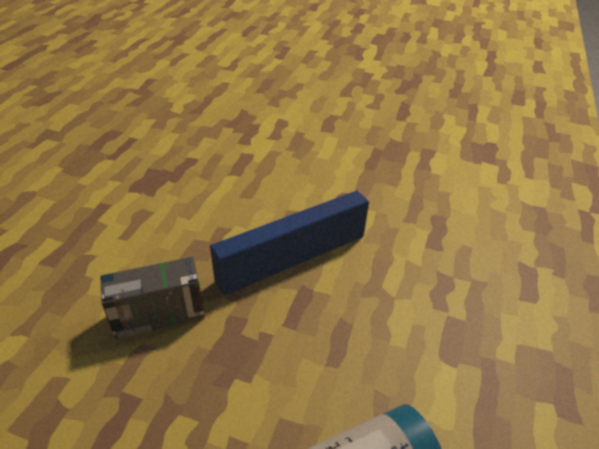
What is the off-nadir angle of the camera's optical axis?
~47°.
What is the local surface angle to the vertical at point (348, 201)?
~90°.
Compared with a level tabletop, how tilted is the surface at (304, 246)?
~90°.
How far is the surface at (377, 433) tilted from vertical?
~69°.
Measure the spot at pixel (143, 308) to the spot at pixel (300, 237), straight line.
~13 cm.
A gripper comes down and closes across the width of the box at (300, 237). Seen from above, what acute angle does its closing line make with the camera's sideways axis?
~58°.
